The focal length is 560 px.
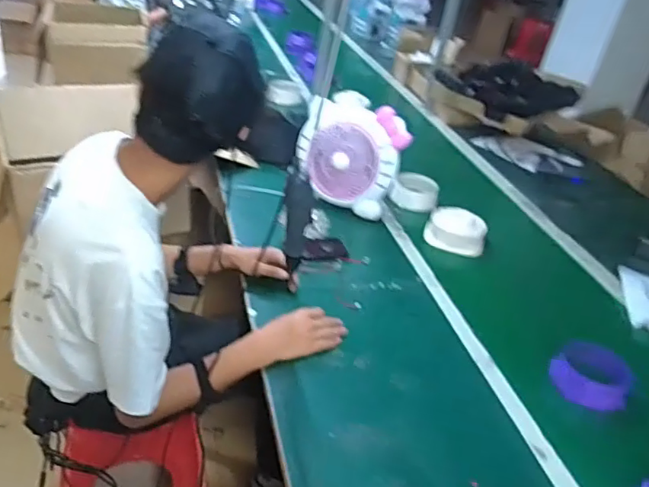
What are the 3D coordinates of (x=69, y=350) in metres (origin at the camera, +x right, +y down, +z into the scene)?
(-0.443, 0.185, 0.925)

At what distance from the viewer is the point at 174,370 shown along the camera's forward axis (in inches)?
36.93

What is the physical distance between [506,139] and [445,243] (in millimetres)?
858

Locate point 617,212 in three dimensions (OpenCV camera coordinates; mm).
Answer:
(830, -86, 1727)

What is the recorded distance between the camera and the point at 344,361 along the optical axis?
1032 mm

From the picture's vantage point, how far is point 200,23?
0.792 meters

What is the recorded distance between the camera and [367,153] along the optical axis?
146.6cm

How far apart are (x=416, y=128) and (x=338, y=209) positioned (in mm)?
1237

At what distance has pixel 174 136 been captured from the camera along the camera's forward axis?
84.4cm

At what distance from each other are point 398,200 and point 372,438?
2.892ft

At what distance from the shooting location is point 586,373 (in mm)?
1069

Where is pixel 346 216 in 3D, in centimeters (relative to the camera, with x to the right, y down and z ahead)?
(5.2, -7.1, 150.2)

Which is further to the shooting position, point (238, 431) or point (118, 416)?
point (238, 431)

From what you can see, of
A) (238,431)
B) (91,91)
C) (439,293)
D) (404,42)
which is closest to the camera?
(439,293)

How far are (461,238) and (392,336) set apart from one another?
407 mm

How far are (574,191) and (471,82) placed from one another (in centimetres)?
60.1

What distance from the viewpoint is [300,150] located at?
1533 millimetres

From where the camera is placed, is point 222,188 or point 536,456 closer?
point 536,456

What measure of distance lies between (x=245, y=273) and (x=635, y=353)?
0.851m

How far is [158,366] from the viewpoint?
0.886m

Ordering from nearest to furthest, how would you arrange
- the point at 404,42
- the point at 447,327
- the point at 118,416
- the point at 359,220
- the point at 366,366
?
the point at 118,416 < the point at 366,366 < the point at 447,327 < the point at 359,220 < the point at 404,42

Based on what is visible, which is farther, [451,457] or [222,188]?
[222,188]

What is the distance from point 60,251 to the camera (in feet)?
2.792
